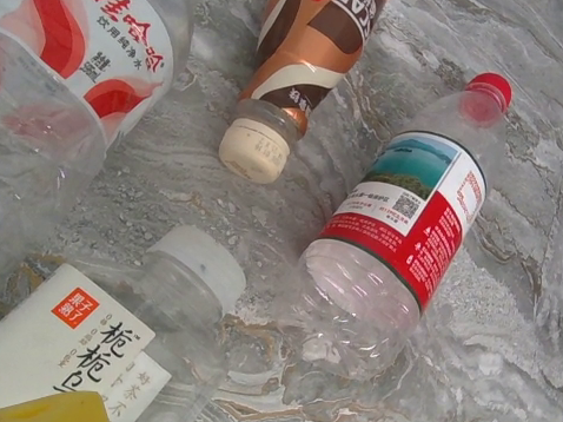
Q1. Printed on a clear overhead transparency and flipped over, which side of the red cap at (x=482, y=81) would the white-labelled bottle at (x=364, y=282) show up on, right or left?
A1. Right.

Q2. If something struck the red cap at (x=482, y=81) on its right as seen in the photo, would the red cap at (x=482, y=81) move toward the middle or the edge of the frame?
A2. The middle.

